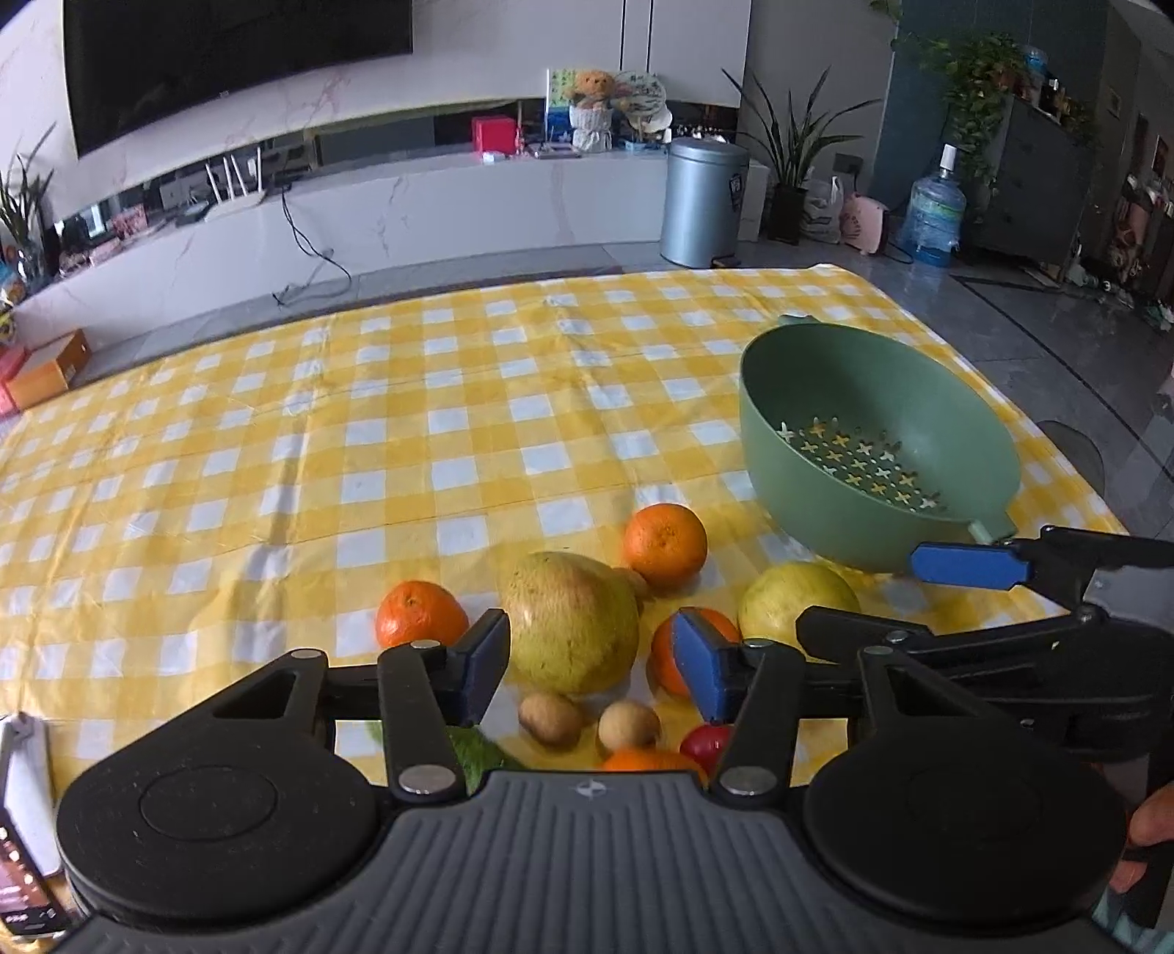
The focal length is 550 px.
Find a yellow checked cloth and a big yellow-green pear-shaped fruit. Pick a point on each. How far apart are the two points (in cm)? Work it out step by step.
Yellow checked cloth: at (218, 508), depth ~ 32.5 cm
Big yellow-green pear-shaped fruit: at (572, 610), depth ~ 22.2 cm
Difference in the image plane ~ 25.9 cm
Depth difference = 32.5 - 22.2 = 10.3 cm
Distance = sqrt(difference in the image plane**2 + depth difference**2) = sqrt(25.9**2 + 10.3**2) = 27.9 cm
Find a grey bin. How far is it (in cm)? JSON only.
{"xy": [706, 170], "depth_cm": 138.3}
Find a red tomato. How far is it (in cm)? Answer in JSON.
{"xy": [703, 743], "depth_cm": 21.6}
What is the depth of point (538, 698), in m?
0.232
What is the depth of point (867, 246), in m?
1.892
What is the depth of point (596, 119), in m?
1.515
